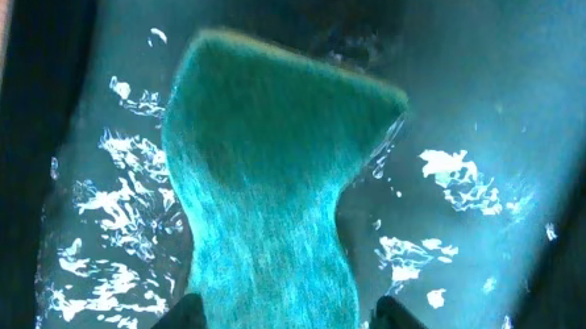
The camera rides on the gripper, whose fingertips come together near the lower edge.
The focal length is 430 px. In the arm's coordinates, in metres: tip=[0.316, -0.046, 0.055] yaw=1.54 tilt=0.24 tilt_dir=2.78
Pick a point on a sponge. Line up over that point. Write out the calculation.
Sponge: at (273, 219)
Where the gripper would land: (278, 262)
Gap right in the picture ≈ -0.001 m
Gap up in the picture ≈ 0.013 m
Picture right, in the arm's axes = (cos(yaw), sin(yaw)) = (cos(1.54), sin(1.54)) = (0.031, 1.000)
Picture up, in the arm's axes = (-sin(yaw), cos(yaw)) = (-1.000, 0.031)
Move = gap right × picture right + gap up × picture up = -0.001 × (0.031, 1.000) + 0.013 × (-1.000, 0.031) = (-0.013, -0.001) m
New position = tip + move = (0.316, -0.046) + (-0.013, -0.001) = (0.303, -0.047) m
Distance to move = √((-0.013)² + (-0.001)²) = 0.013 m
Lined up before the move (within 0.02 m)? 0.013 < 0.02, so yes
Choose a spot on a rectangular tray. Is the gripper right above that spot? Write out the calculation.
Rectangular tray: at (523, 88)
Where the gripper would land: (278, 262)
Gap right in the picture ≈ 0.086 m
Gap up in the picture ≈ 0.049 m
Picture right, in the arm's axes = (cos(yaw), sin(yaw)) = (cos(1.54), sin(1.54)) = (0.031, 1.000)
Picture up, in the arm's axes = (-sin(yaw), cos(yaw)) = (-1.000, 0.031)
Move = gap right × picture right + gap up × picture up = 0.086 × (0.031, 1.000) + 0.049 × (-1.000, 0.031) = (-0.046, 0.088) m
New position = tip + move = (0.316, -0.046) + (-0.046, 0.088) = (0.270, 0.042) m
Distance to move = √((-0.046)² + 0.088²) = 0.099 m
Lined up (within 0.02 m)? 0.099 ≥ 0.02, so no
